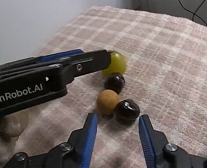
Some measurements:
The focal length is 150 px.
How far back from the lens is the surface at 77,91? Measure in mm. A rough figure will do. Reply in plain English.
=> Looks like 200 millimetres.
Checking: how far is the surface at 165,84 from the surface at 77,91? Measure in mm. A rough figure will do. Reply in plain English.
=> Looks like 113 millimetres.
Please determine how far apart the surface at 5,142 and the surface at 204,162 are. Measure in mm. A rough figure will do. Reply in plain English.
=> Straight line: 152 millimetres.
